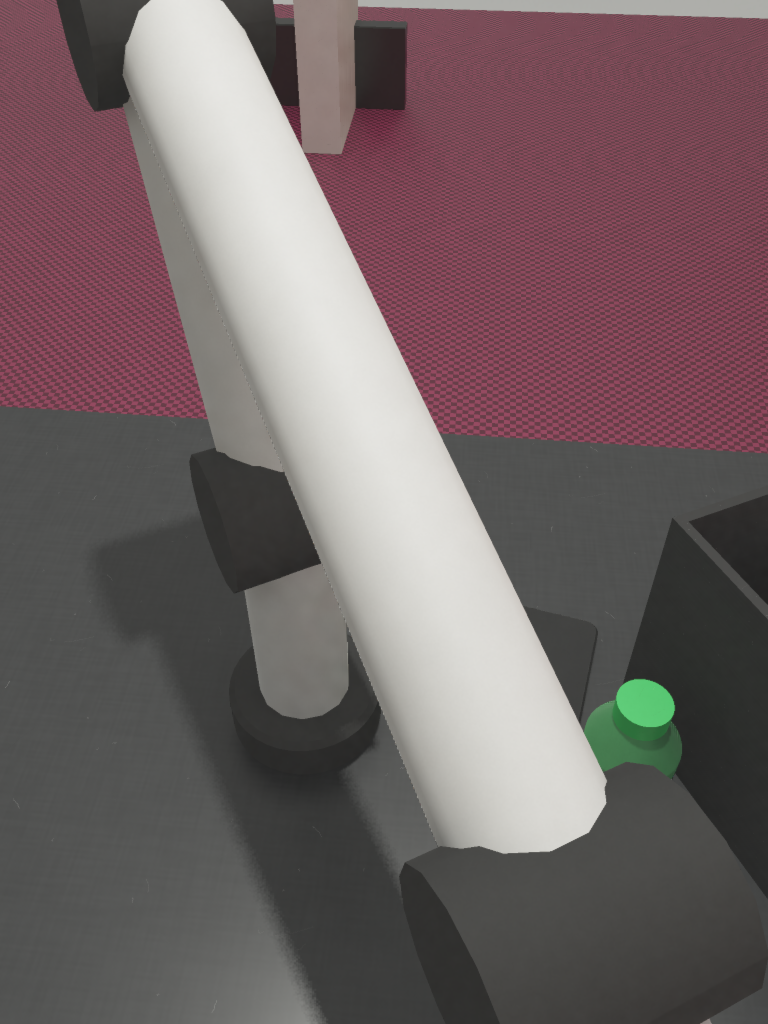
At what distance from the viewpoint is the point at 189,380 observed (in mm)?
2305

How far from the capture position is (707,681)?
20.87 inches

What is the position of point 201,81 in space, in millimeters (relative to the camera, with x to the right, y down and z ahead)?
(-72, -169, 368)

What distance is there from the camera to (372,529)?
302 millimetres

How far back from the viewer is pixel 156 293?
8.512 ft

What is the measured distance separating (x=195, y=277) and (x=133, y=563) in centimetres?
34.4

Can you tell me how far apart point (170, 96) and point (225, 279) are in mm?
86

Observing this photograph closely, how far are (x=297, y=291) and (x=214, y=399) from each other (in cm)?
13.3

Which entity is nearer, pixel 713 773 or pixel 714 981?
pixel 714 981

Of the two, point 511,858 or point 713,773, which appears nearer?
point 511,858

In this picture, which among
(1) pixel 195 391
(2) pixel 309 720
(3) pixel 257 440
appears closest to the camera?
(3) pixel 257 440

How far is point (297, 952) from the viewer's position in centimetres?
51.5

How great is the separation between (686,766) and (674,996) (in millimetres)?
344

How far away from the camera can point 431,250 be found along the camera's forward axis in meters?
2.764

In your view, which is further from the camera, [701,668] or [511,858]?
[701,668]

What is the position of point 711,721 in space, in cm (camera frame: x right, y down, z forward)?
(18.8, 12.0, 53.8)

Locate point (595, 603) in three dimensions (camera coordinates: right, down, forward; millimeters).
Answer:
(156, 68, 694)

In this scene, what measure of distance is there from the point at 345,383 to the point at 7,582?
0.485 m

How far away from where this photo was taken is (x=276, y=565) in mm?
465

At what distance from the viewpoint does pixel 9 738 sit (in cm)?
61.2

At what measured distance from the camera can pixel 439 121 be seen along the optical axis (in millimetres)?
3448

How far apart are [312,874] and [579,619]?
0.259m

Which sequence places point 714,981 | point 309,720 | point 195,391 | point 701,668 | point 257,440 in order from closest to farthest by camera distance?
1. point 714,981
2. point 257,440
3. point 701,668
4. point 309,720
5. point 195,391
